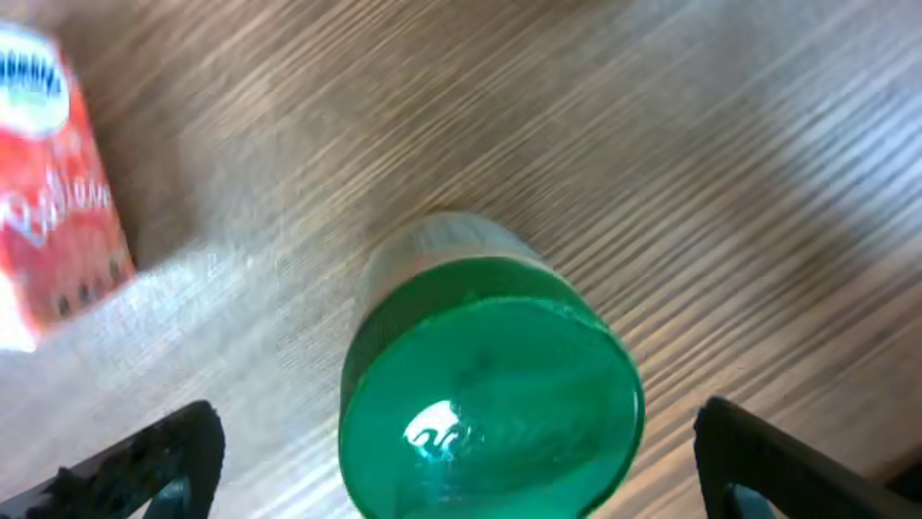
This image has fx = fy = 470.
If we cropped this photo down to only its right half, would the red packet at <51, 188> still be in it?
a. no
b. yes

a

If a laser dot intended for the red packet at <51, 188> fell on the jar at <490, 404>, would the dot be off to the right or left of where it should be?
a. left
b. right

b

